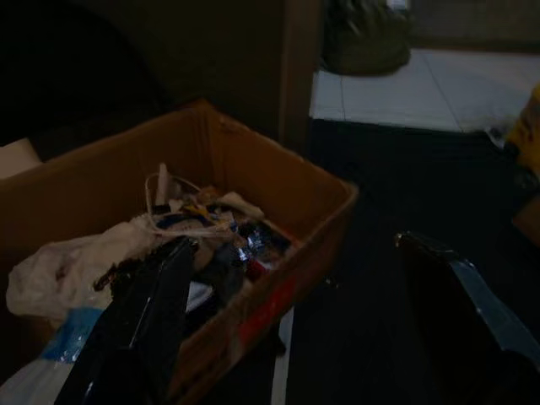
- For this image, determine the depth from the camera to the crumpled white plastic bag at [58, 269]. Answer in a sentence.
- The crumpled white plastic bag at [58, 269] sits 45 centimeters from the camera.
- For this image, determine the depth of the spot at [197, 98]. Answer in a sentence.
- The spot at [197, 98] sits 68 centimeters from the camera.
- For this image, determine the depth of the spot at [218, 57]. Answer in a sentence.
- The spot at [218, 57] sits 62 centimeters from the camera.
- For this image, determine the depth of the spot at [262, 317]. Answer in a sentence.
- The spot at [262, 317] sits 43 centimeters from the camera.
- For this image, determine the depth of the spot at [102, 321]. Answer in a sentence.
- The spot at [102, 321] sits 7 centimeters from the camera.
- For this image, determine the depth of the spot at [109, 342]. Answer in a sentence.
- The spot at [109, 342] sits 7 centimeters from the camera.
